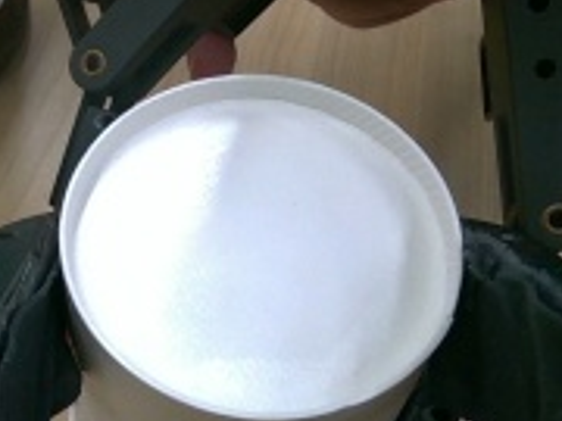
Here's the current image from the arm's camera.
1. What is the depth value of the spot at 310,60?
28.4 cm
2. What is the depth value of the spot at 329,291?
8.8 cm
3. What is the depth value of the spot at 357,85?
28.2 cm
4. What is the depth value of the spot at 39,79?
24.6 cm
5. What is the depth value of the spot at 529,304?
8.4 cm
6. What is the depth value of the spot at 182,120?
9.8 cm
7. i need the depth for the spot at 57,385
8.7 cm
